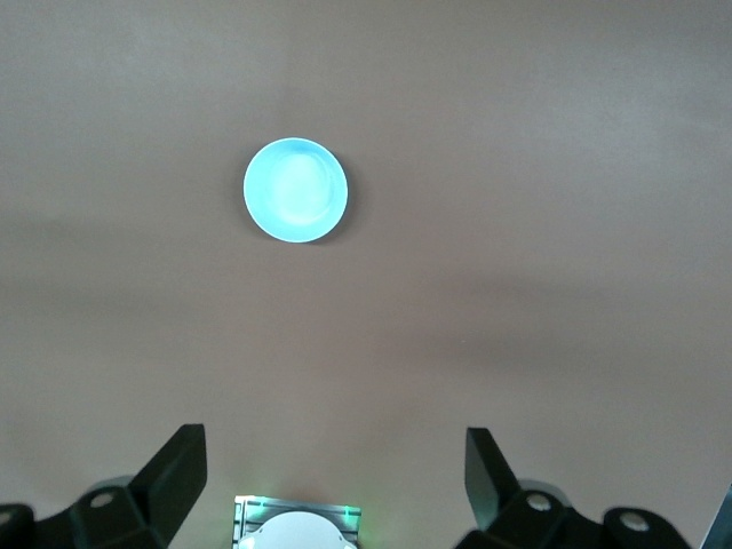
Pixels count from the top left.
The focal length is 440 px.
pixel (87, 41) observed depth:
50.1 centimeters
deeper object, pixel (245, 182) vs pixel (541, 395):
Pixel (541, 395)
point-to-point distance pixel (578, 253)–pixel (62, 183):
66.2 centimeters
